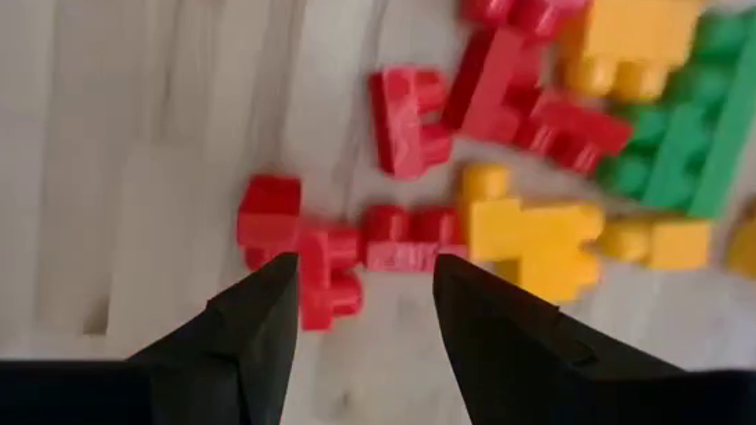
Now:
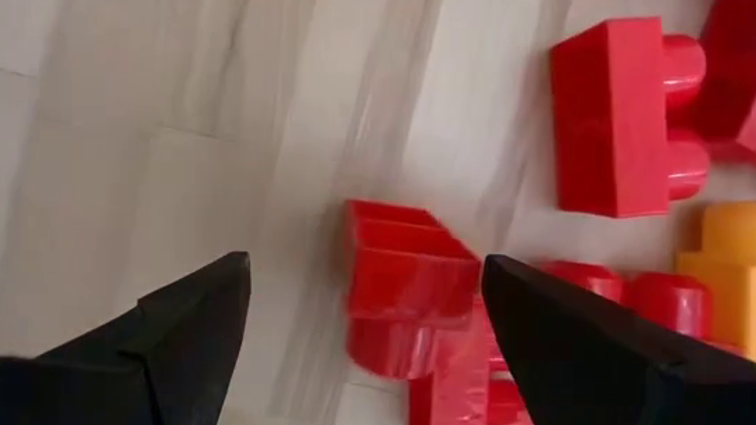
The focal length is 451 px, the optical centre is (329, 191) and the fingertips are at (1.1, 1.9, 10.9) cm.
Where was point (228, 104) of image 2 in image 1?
[170, 125]
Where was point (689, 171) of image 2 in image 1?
[437, 151]
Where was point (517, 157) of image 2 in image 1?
[353, 142]
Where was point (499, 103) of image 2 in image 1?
[340, 110]
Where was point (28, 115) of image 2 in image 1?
[44, 141]
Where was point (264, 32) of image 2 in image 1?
[187, 76]
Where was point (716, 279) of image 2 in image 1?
[460, 209]
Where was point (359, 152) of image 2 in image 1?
[254, 148]
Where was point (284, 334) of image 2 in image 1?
[217, 272]
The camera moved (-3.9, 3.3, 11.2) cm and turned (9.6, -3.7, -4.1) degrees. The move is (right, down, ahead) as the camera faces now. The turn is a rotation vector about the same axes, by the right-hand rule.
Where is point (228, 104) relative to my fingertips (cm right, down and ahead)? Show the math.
In image 1: (170, 125)
Lens distortion: small
With the camera's turn undone = (170, 125) rotated by (-9.6, 3.7, 4.1) degrees = (206, 192)
Shift in y = 192 - 104 = 88 px
Pixels from centre = 192 - 191 = 1 px
Depth = (focal length × move down - pixels from centre × move ahead) / shift = (451 × 3.3 - 1 × 11.2) / 88 = (1488.3 - 11.2) / 88 = 1477.1 / 88 = 16.8 cm
Right of the camera = (x - centre x) × depth / focal length = (228 - 329) × 16.8 / 451 = -3.8 cm
Down from the camera = (y - centre y) × depth / focal length = (104 - 191) × 16.8 / 451 = -3.2 cm
From the fingertips = (right, down, depth) - fingertips = (-3.8, -3.2, 16.8) - (1.1, 1.9, 10.9) = (-4.9, -5.1, 5.9) cm
Between the fingers? no
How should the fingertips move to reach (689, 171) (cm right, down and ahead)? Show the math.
In image 1: (437, 151)
Lens distortion: small
With the camera's turn undone = (437, 151) rotated by (-9.6, 3.7, 4.1) degrees = (468, 236)
Shift in x = 468 - 689 = -221 px
Pixels from centre = 468 - 329 = 139 px
Depth = (focal length × move right - pixels from centre × move ahead) / shift = (451 × (-3.9) - 139 × 11.2) / (-221) = (-1758.9 - 1556.8) / (-221) = -3315.7 / (-221) = 15.0 cm
Right of the camera = (x - centre x) × depth / focal length = (689 - 329) × 15.0 / 451 = 12.0 cm
Down from the camera = (y - centre y) × depth / focal length = (171 - 191) × 15.0 / 451 = -0.7 cm
From the fingertips = (right, down, depth) - fingertips = (12.0, -0.7, 15.0) - (1.1, 1.9, 10.9) = (10.9, -2.6, 4.1) cm
Between the fingers? no
